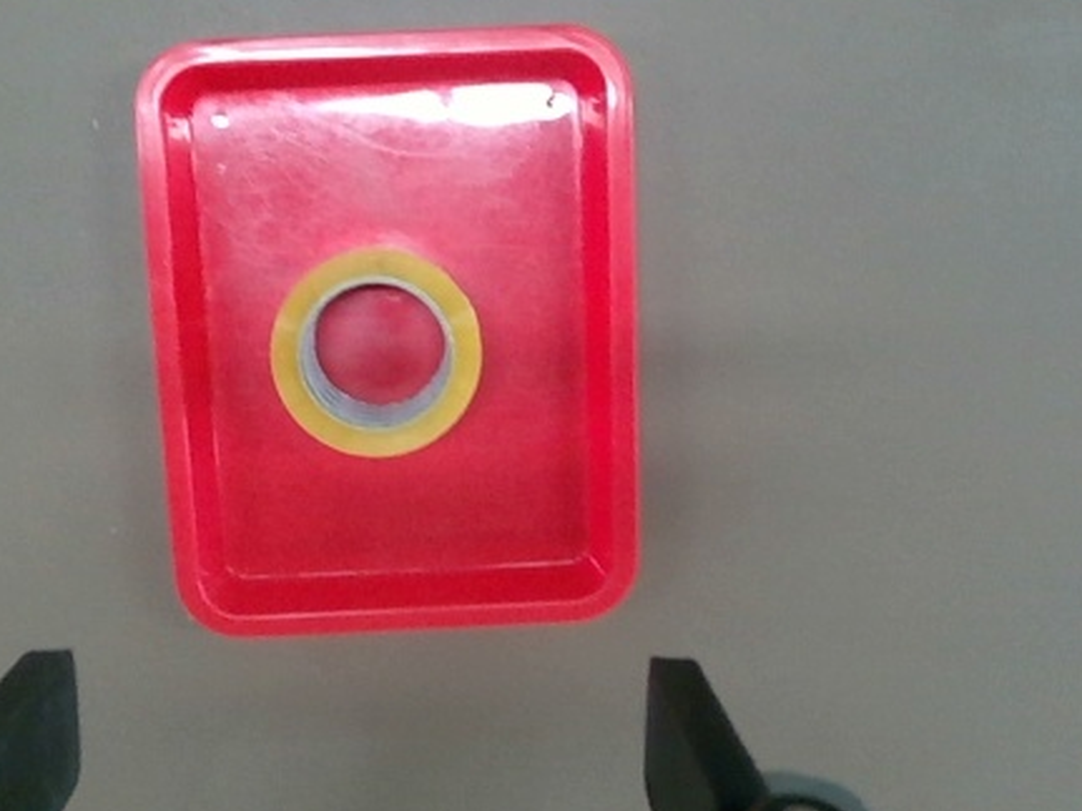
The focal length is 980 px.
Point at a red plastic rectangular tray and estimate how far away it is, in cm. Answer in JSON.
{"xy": [192, 350], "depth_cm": 54.5}
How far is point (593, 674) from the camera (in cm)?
59.6
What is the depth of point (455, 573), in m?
0.580
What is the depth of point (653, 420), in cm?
57.3
